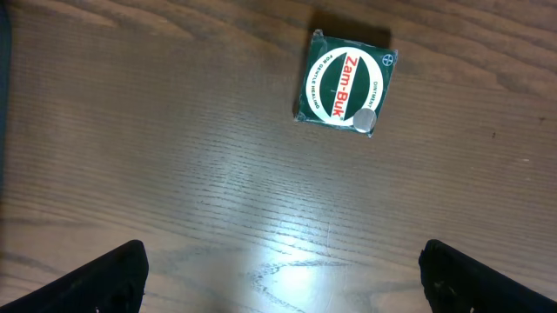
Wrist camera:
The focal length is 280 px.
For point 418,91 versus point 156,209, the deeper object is point 156,209.
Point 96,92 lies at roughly 23.2 centimetres from the camera.
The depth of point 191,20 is 21.5 centimetres.
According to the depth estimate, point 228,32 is 21.7 centimetres from the camera.
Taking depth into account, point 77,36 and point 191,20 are 9.3 centimetres apart.
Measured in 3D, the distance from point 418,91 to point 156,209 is 25.1 centimetres.
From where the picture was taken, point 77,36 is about 22.0 centimetres away.
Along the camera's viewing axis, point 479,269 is 7.2 centimetres out.
